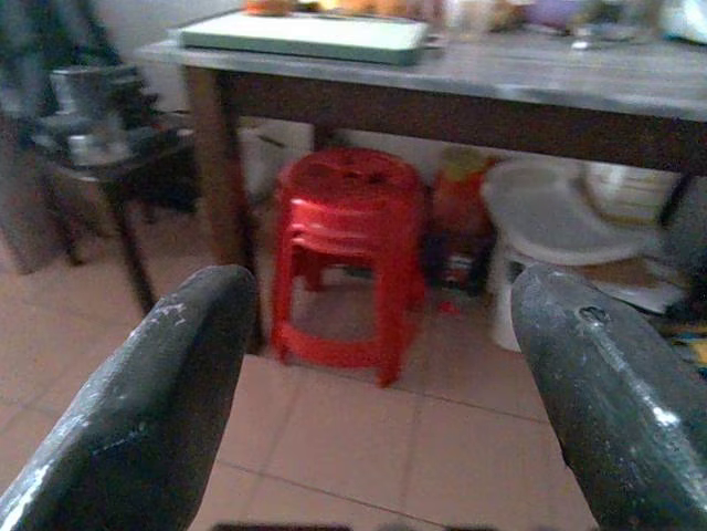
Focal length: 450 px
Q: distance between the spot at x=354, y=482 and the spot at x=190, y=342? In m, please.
0.911 m.
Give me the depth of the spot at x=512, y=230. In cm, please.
105.6 cm.
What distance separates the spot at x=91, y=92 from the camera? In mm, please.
908 mm.
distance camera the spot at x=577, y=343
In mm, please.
73 mm.
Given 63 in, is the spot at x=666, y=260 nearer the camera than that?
Yep.
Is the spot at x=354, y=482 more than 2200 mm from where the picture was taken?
Nope.
